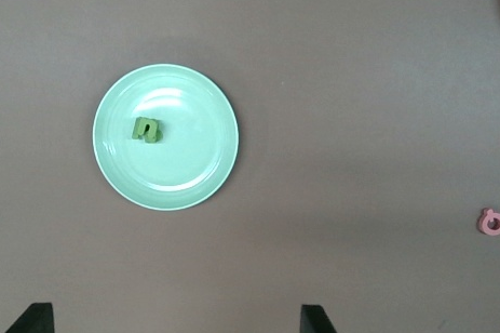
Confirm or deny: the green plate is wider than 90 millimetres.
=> yes
